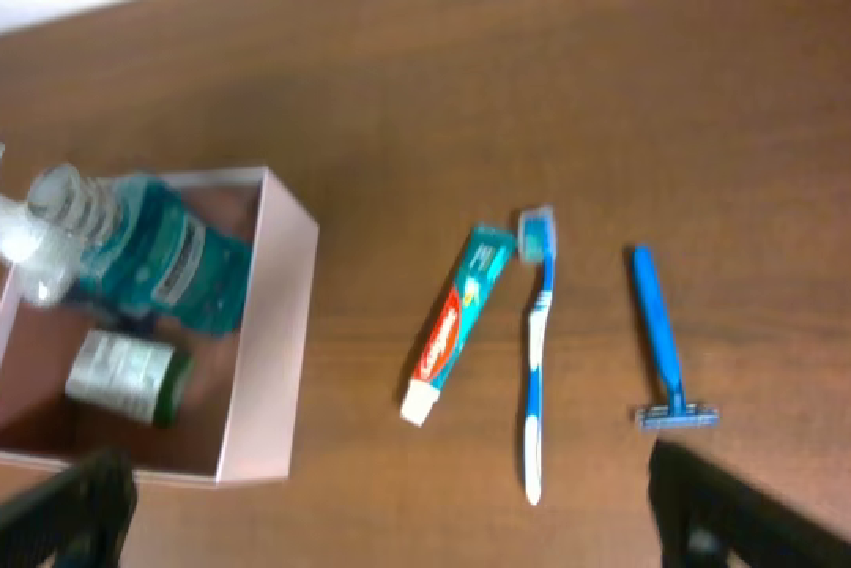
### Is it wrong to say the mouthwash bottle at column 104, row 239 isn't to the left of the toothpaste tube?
yes

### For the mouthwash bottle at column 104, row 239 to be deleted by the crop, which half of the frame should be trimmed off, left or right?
left

